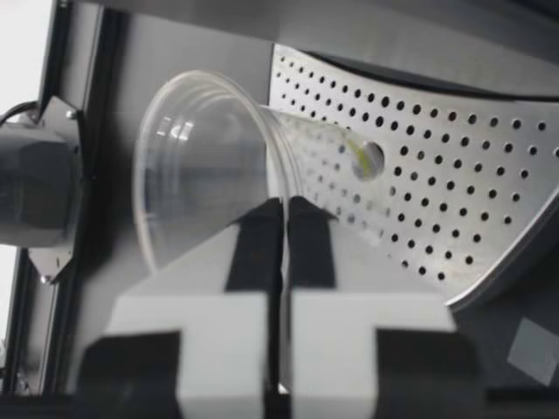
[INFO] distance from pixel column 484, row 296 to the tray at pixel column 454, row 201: 0.037 meters
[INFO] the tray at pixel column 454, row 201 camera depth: 0.212 meters
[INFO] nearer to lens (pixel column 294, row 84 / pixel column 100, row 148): Pixel column 294, row 84
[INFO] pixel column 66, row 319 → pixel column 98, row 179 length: 0.179 meters
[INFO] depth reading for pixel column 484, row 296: 0.208 meters
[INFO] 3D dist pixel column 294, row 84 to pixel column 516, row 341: 0.157 meters
